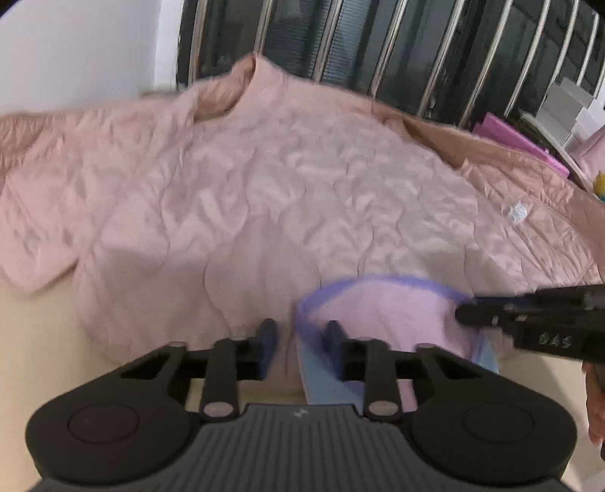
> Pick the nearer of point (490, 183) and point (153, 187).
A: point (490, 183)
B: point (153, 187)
B: point (153, 187)
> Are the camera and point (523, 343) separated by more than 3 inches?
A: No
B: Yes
B: Yes
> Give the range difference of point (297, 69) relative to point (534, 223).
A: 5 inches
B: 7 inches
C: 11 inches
A: 5 inches
